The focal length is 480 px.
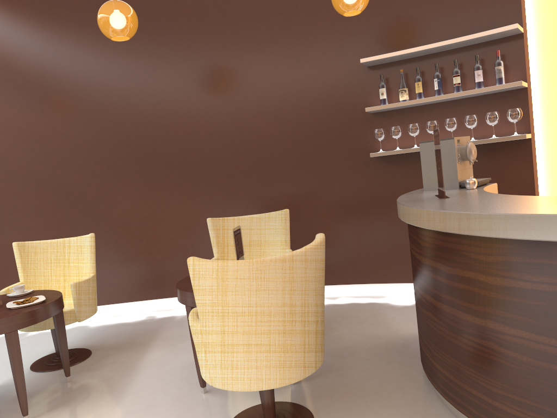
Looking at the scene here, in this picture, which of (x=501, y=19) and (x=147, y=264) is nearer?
(x=501, y=19)

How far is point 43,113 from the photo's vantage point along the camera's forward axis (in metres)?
5.17

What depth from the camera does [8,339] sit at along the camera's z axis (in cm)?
293

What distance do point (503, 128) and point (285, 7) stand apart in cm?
239

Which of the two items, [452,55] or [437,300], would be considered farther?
[452,55]

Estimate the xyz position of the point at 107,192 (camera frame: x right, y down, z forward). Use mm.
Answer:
(-1862, -181, 5251)

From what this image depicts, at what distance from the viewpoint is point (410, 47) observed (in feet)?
14.7

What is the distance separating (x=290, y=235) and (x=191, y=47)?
2233 millimetres

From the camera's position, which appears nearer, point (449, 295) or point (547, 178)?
point (449, 295)

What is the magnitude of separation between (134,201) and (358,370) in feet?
10.4

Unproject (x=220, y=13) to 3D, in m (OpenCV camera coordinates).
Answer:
(-0.60, -2.02, 4.98)

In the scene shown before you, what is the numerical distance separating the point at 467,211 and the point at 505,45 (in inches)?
106

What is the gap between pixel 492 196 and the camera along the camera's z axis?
8.20 ft

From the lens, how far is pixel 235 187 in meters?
5.14

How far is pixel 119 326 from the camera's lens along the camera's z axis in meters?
4.81

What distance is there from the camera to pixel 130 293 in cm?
535

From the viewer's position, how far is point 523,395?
198 cm

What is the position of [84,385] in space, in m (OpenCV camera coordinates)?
(-1.40, 1.27, 3.47)

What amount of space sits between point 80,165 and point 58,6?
1.68m

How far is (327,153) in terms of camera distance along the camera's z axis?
4.89m

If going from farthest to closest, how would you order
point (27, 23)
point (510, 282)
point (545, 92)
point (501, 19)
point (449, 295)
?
point (27, 23), point (545, 92), point (501, 19), point (449, 295), point (510, 282)

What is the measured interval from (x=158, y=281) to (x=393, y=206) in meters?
2.65

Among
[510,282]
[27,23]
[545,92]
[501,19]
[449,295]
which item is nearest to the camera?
[510,282]
